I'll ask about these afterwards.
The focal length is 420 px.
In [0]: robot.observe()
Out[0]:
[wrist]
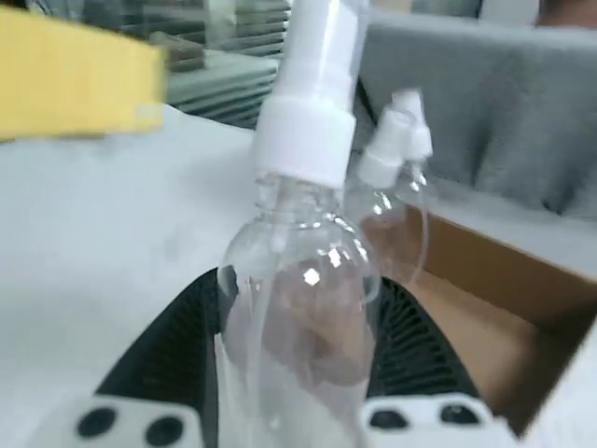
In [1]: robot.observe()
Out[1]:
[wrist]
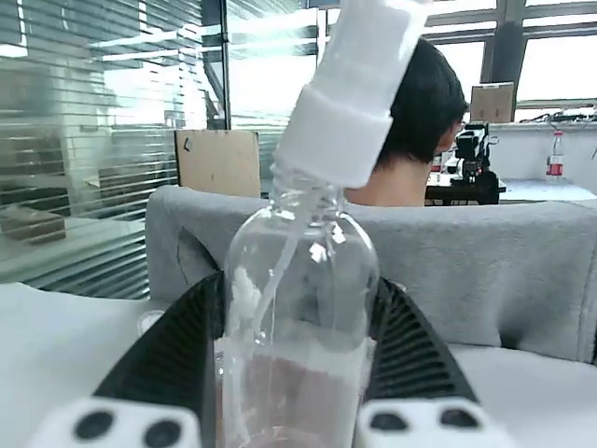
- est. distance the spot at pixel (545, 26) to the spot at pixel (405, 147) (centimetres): 219
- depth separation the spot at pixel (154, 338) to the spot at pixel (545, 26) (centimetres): 205
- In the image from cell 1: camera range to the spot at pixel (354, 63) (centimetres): 9
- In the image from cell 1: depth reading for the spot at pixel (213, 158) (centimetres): 117
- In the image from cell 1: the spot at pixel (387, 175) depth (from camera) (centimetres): 48
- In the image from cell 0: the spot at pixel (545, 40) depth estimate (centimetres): 26
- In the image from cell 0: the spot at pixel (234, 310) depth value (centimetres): 11
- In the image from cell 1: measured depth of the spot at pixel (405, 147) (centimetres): 48
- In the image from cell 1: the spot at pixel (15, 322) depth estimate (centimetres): 56
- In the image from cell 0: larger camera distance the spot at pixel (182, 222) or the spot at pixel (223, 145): spot at pixel (223, 145)
